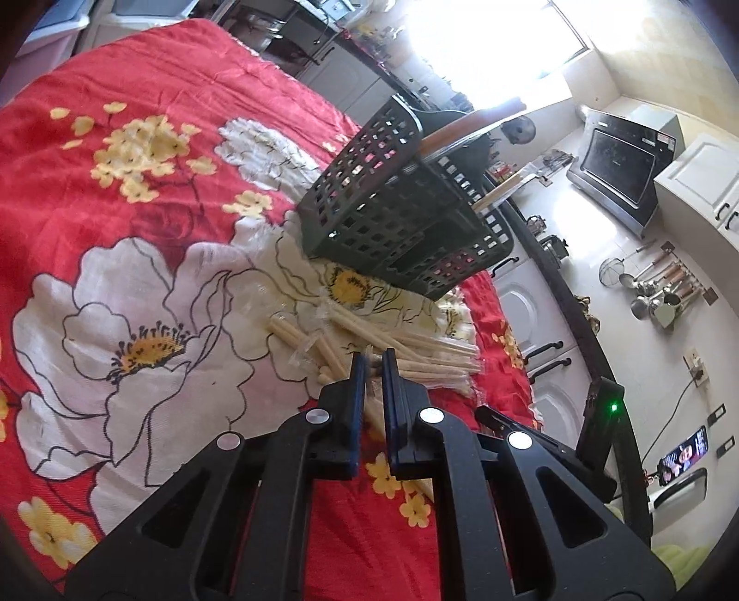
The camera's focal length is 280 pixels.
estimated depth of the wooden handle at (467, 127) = 0.124 m
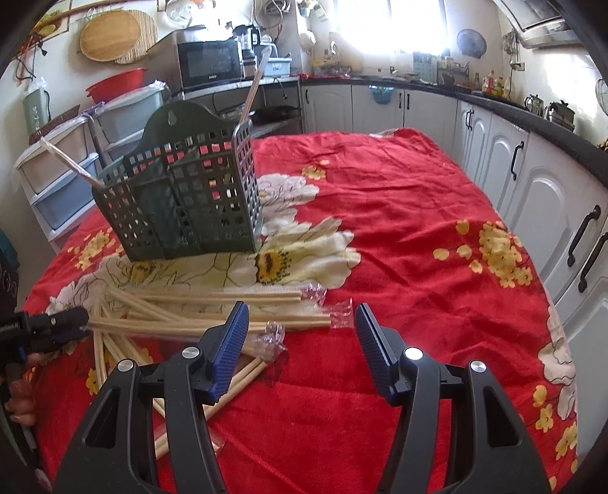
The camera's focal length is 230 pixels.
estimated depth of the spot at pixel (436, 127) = 1.344 m
